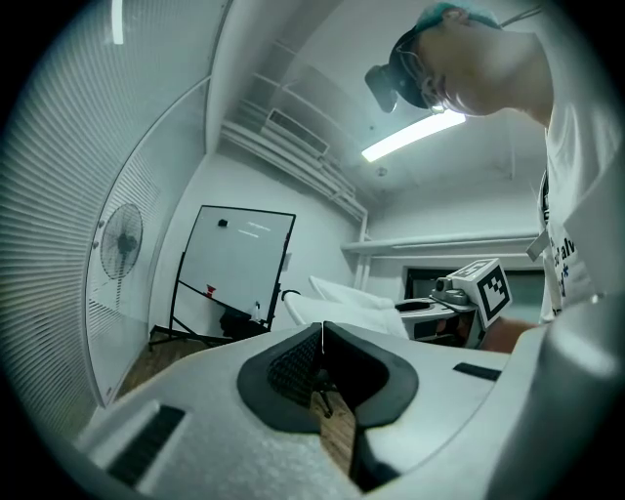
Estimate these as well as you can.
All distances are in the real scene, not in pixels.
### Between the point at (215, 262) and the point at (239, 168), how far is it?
Around 150.5 cm

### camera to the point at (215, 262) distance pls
Around 119.8 cm

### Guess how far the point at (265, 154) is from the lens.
Around 176.1 cm

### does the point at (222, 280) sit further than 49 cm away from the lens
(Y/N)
Y

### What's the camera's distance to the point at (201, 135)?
Around 102.6 cm

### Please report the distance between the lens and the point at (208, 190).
Around 162.3 cm

